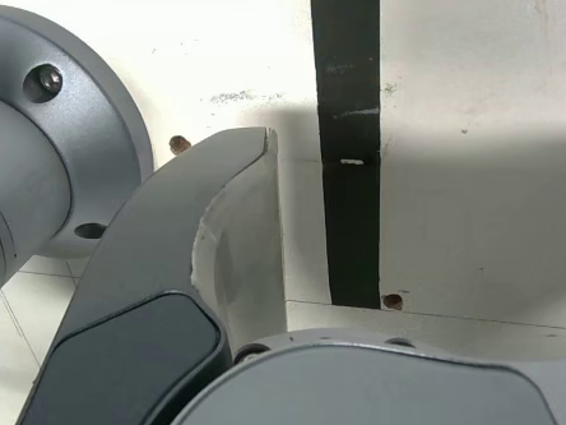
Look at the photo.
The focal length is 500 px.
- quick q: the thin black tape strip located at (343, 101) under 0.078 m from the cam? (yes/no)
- No
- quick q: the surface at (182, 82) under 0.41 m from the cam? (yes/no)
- Yes
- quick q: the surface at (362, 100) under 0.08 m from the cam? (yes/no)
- No
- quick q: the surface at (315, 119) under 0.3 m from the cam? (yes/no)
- Yes
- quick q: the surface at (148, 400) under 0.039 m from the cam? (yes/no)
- No
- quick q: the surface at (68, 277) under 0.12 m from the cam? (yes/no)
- No
